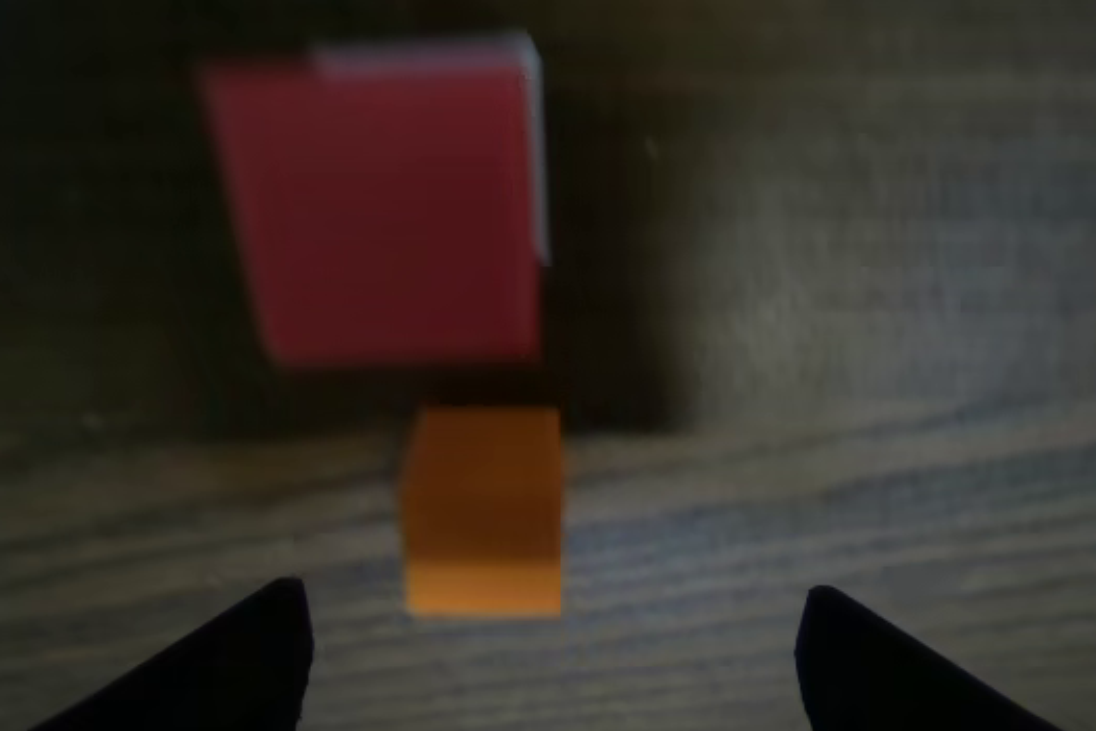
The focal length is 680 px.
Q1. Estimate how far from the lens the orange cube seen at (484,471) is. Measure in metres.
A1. The orange cube seen at (484,471) sits about 0.108 metres away.

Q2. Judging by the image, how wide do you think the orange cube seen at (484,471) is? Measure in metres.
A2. Just about 0.024 metres.

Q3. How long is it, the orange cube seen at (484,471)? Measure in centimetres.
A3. Approximately 3.6 centimetres.

